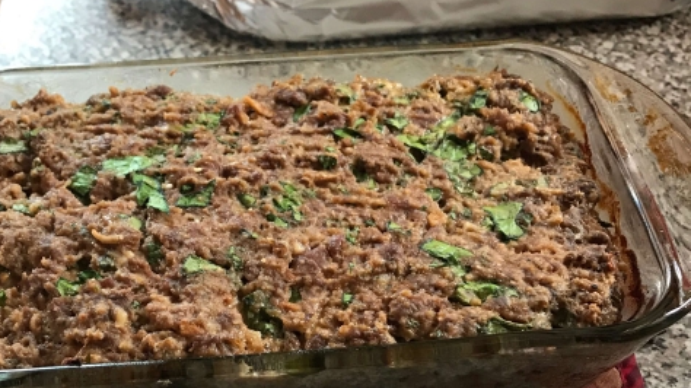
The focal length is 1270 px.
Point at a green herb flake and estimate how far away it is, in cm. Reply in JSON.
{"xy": [480, 292], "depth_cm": 39.4}
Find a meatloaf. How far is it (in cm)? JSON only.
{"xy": [263, 222], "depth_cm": 41.1}
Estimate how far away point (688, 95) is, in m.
0.53
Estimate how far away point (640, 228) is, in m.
0.41
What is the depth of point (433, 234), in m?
0.41
